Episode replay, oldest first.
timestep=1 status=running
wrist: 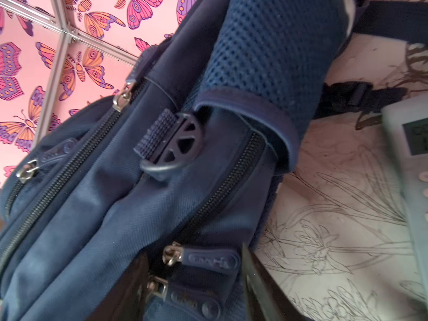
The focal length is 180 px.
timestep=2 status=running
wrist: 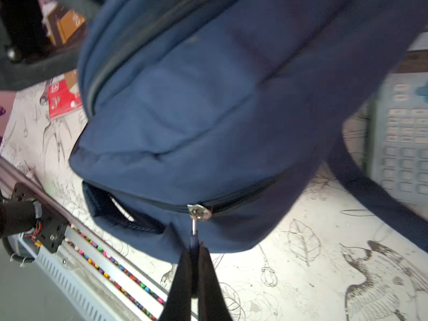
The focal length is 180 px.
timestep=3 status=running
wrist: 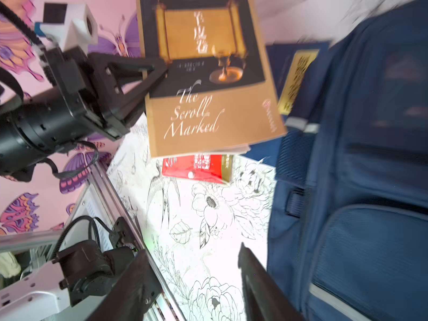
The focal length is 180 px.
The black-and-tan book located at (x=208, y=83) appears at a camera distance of 8 in.
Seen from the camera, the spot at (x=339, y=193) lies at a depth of 8 in.
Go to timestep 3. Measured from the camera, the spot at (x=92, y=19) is 8 in away.
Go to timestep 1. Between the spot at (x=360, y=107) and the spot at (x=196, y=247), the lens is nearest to the spot at (x=196, y=247).
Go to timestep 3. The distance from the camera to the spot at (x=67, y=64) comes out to 6 in.
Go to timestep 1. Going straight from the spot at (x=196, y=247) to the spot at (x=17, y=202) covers 5 in.
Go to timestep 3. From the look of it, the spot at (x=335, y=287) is 8 in from the camera.
